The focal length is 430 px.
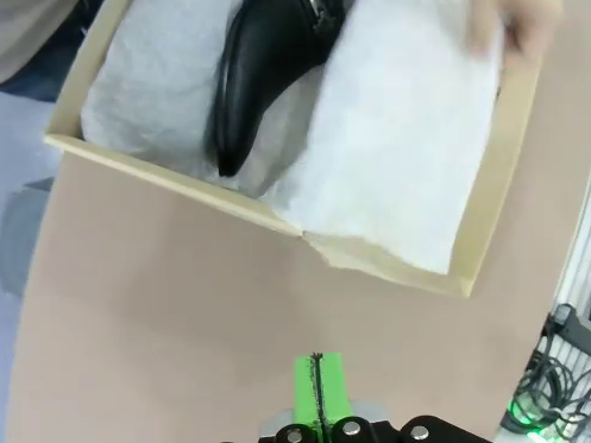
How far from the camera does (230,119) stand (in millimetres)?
347

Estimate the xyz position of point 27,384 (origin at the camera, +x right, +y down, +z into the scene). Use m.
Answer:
(-0.307, 0.179, 0.399)

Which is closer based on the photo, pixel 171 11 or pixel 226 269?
pixel 171 11

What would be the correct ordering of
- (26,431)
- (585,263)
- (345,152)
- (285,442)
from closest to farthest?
(285,442)
(345,152)
(26,431)
(585,263)

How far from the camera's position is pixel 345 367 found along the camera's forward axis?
1.478ft

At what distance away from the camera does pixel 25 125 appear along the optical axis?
1157 mm

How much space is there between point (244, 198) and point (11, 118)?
124.6 cm

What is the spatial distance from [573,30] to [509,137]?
23.9cm

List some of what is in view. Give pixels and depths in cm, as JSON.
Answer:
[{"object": "glossy black shoe", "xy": [265, 54], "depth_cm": 34.3}]

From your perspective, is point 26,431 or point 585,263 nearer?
point 26,431

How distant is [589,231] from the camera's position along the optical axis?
2.067ft

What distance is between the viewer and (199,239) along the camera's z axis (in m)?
0.420

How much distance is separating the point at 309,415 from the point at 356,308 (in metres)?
0.346

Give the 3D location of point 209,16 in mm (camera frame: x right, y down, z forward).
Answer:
(-69, -170, 322)

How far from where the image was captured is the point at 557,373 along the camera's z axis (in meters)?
0.605

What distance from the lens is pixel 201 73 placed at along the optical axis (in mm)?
333

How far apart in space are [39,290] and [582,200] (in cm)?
66.6

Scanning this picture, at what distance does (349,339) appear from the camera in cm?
44.9
